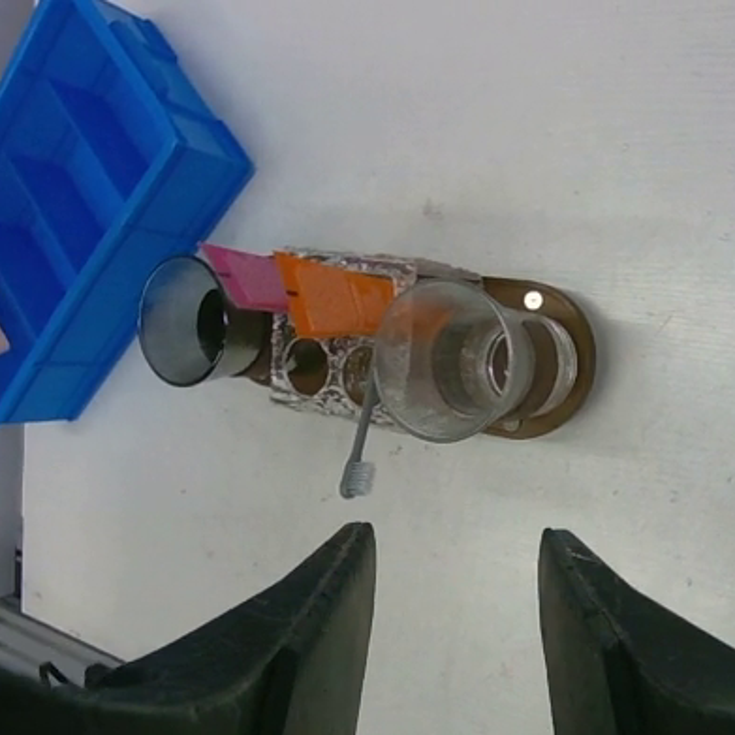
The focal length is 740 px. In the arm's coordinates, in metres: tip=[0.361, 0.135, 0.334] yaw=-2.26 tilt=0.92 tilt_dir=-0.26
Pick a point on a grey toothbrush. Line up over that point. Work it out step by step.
Grey toothbrush: pixel (361, 470)
Spot straight below the gripper: (731, 450)
Error right in the picture ≈ -0.163 m
Error up in the picture ≈ -0.008 m
Picture right, in the arm's axes = (cos(yaw), sin(yaw)) = (cos(-2.26), sin(-2.26)) = (-0.636, -0.772)
Picture up, in the arm's axes = (-sin(yaw), cos(yaw)) = (0.772, -0.636)
Move = error right × picture right + error up × picture up = -0.163 × (-0.636, -0.772) + (-0.008) × (0.772, -0.636) = (0.097, 0.131) m
Goal = tip + move = (0.361, 0.135) + (0.097, 0.131) = (0.458, 0.266) m
Length of the move = √(0.097² + 0.131²) = 0.163 m
Already lined up (within 0.02 m)? 0.163 ≥ 0.02, so no
